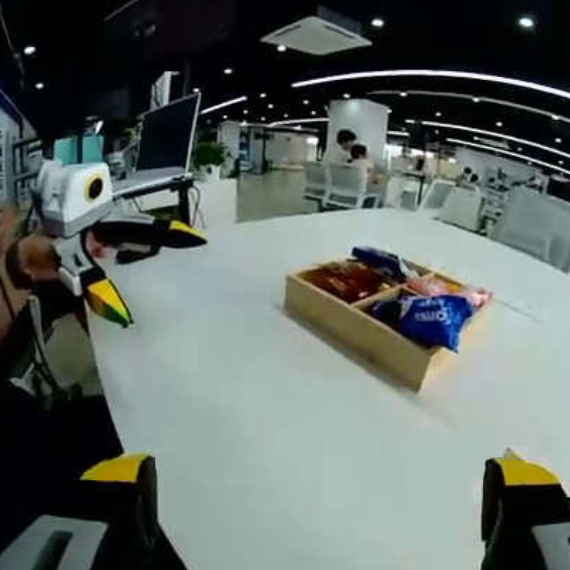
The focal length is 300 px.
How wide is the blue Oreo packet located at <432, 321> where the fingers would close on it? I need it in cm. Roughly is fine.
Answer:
approximately 4 centimetres
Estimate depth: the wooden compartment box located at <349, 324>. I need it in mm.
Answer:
approximately 312 millimetres
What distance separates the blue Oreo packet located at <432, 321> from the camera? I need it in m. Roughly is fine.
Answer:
approximately 0.24 metres
